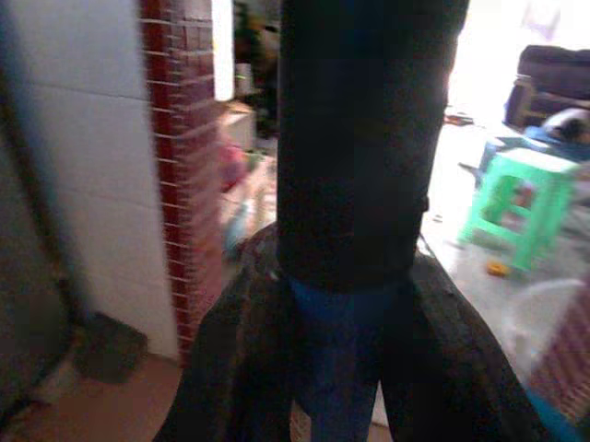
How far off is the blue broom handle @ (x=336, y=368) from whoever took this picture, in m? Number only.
0.073
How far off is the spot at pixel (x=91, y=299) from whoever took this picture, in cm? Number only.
101.2
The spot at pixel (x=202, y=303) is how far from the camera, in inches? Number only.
36.4
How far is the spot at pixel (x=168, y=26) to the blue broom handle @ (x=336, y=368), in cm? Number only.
65.1
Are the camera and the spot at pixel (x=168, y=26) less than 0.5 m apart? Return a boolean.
False
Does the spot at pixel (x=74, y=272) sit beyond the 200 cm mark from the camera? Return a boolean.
False
